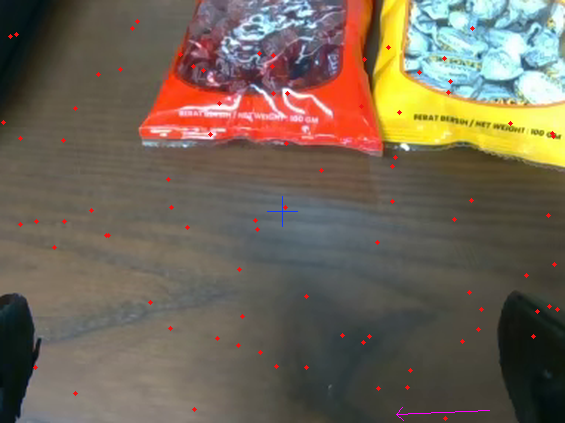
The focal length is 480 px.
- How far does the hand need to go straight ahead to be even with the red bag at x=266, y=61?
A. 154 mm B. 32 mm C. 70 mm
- A
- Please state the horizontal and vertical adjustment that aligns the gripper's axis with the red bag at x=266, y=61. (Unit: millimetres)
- Right 3 mm, then up 17 mm
